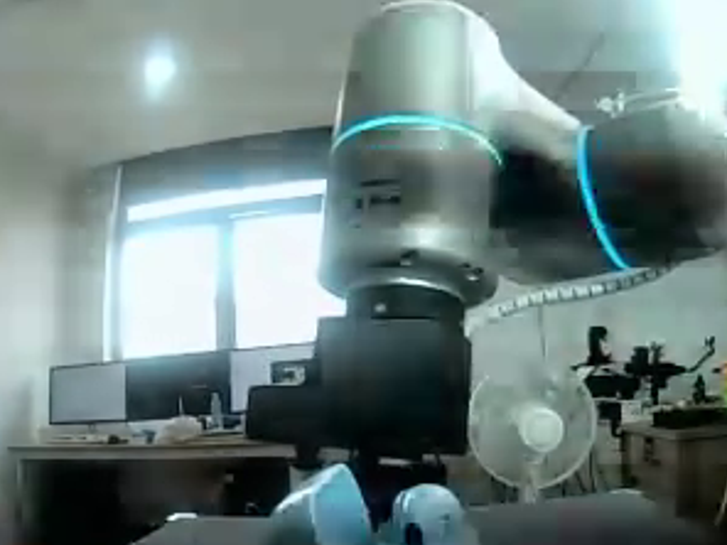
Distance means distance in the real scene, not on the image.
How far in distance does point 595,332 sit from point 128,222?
9.637 ft

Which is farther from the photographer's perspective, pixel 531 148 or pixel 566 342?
pixel 566 342

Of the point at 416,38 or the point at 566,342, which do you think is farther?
the point at 566,342

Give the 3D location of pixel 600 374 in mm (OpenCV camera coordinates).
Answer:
(838, 336, 1669)

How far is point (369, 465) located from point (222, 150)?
3.267 metres

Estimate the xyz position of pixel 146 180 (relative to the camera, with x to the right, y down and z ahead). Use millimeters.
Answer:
(-1461, -683, 3269)

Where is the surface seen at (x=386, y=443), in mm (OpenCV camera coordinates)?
(10, 76, 221)

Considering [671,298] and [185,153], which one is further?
[185,153]

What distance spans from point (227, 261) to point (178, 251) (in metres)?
0.365

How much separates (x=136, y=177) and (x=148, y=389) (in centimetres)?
152.4

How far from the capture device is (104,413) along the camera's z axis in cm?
253.2

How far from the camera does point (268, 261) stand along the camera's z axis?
3.111 m

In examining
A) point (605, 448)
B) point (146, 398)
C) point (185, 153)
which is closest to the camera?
point (605, 448)

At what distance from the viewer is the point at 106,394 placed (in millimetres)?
2563

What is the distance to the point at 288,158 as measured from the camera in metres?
3.146

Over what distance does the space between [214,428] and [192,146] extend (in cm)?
183.9

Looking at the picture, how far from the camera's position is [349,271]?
0.248 meters

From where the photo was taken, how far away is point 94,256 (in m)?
3.117

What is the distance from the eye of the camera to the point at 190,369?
255.8 cm

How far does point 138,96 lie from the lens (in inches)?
103.84

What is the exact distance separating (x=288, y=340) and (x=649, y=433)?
2.071 m

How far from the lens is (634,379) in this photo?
1653 millimetres

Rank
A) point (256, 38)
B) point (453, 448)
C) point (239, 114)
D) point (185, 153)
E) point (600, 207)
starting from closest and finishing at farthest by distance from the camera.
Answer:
1. point (453, 448)
2. point (600, 207)
3. point (256, 38)
4. point (239, 114)
5. point (185, 153)
